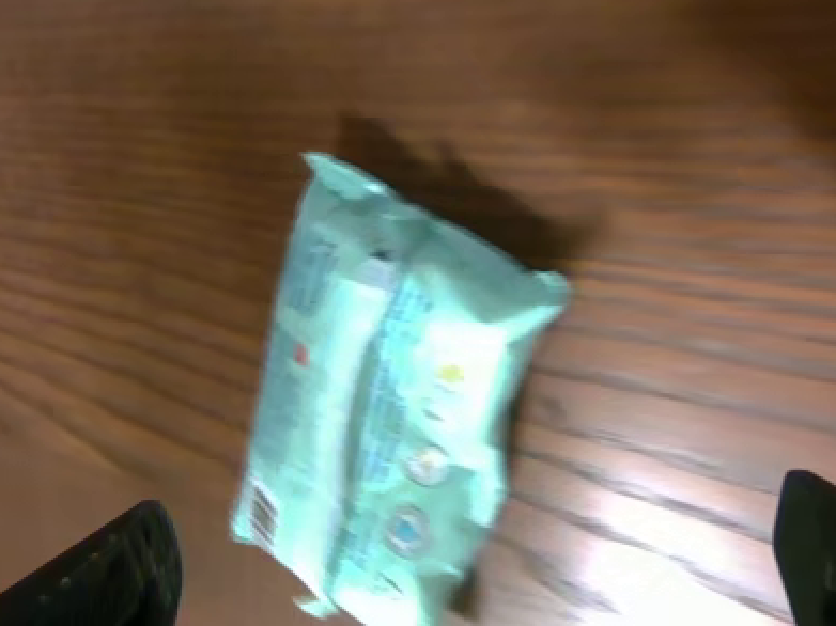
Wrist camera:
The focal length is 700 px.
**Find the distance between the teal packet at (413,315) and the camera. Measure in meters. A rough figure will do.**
approximately 0.16 m

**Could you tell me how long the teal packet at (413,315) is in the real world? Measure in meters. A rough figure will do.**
approximately 0.11 m

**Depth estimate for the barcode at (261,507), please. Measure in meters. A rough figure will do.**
approximately 0.19 m

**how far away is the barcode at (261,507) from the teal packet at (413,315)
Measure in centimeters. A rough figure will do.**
approximately 8 cm

